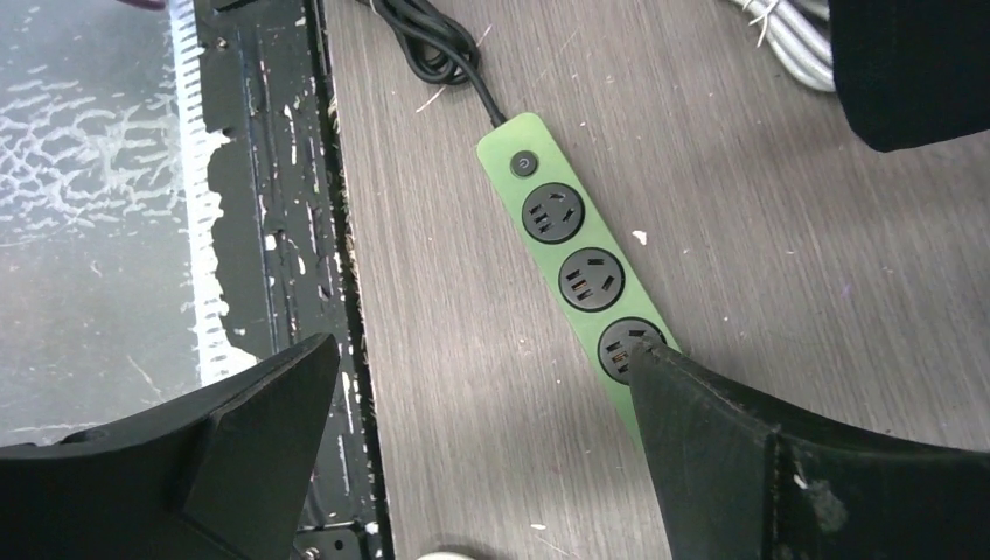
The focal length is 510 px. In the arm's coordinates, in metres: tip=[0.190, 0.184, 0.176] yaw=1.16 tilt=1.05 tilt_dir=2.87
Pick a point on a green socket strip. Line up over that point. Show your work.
Green socket strip: at (609, 312)
Where the gripper would land: (546, 359)
Gap right in the image ≈ 0.038 m
Gap up in the image ≈ 0.025 m
Image right, in the arm's axes = (cos(yaw), sin(yaw)) = (cos(1.16), sin(1.16)) = (0.399, 0.917)
Image up, in the arm's axes = (-sin(yaw), cos(yaw)) = (-0.917, 0.399)
Move = gap right * image right + gap up * image up = 0.038 * (0.399, 0.917) + 0.025 * (-0.917, 0.399) = (-0.008, 0.045) m
Goal = tip + move = (0.190, 0.184) + (-0.008, 0.045) = (0.182, 0.229) m
Length of the move = sqrt((-0.008)^2 + 0.045^2) = 0.046 m
Lined up before moving (within 0.02 m)? 0.046 >= 0.02, so no
